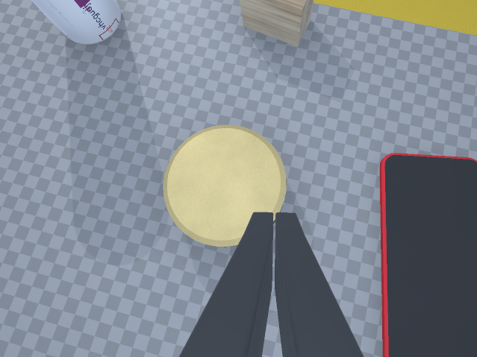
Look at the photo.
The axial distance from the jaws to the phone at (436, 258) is 0.085 metres.
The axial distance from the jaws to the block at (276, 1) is 0.135 metres.
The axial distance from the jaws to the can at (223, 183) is 0.083 metres.
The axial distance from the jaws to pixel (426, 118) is 0.143 metres.
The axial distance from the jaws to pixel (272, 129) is 0.138 metres.
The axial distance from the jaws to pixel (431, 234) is 0.093 metres.
